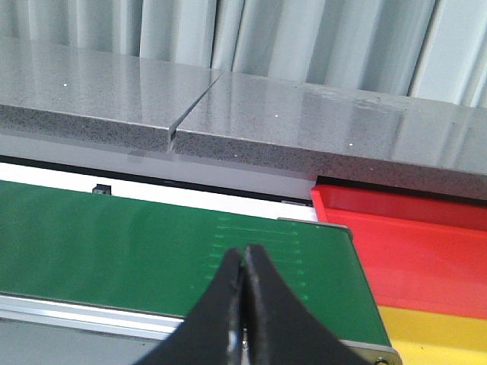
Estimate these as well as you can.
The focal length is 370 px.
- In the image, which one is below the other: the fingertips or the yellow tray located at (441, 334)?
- The yellow tray located at (441, 334) appears below the fingertips in the image.
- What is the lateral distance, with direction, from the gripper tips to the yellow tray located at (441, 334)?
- 17.9 cm to the right, approximately.
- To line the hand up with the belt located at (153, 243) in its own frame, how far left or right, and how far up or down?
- It's 8.0 cm to the left and 10.0 cm down in the gripper's frame.
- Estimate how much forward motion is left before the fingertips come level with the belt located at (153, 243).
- About 18.4 cm along the axis.
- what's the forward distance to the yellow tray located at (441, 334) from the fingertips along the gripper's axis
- Approx. 17.6 cm.
